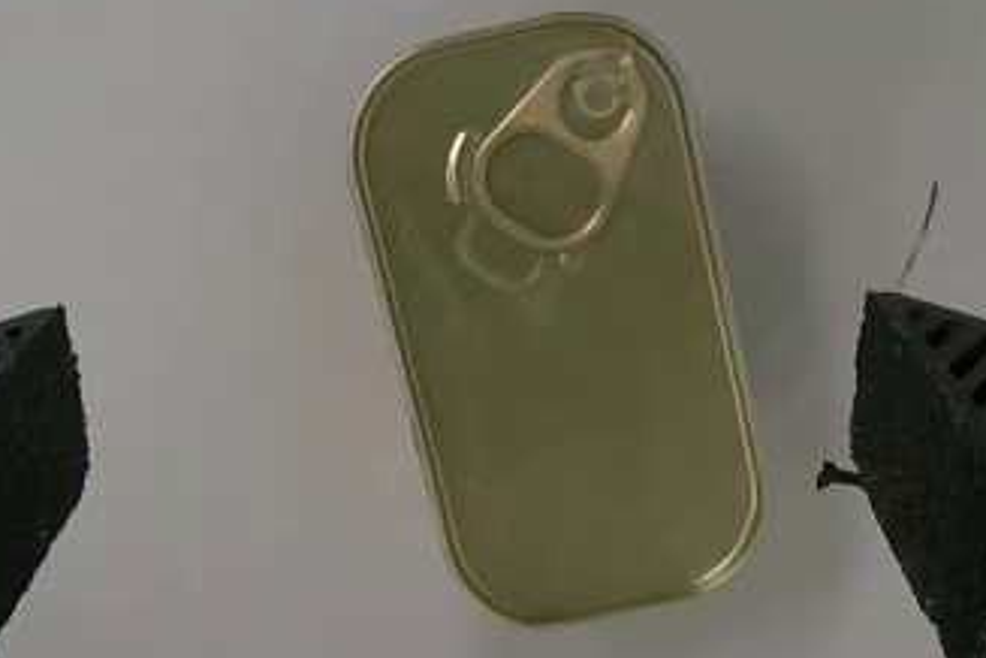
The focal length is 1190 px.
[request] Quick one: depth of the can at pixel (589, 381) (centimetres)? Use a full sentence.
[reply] The distance between the lens and the can at pixel (589, 381) is 20.1 centimetres.
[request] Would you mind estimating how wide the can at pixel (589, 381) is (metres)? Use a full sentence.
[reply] A grasp on the can at pixel (589, 381) requires a jaw opening of about 0.055 metres.
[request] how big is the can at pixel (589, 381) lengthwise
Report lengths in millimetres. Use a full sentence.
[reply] The maximum extent of the can at pixel (589, 381) is roughly 101 millimetres.
